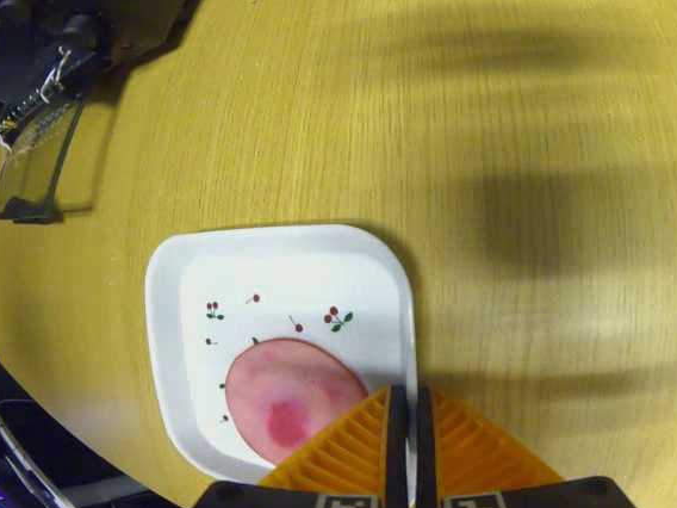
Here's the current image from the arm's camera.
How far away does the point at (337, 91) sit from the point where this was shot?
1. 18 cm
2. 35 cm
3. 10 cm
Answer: 1.
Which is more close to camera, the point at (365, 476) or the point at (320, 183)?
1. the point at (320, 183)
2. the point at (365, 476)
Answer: 2.
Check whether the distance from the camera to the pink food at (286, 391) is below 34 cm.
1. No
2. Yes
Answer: 2.
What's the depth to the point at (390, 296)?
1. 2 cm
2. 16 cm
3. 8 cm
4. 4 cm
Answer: 2.
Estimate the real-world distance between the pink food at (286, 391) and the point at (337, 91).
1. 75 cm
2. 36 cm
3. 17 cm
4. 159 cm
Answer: 3.
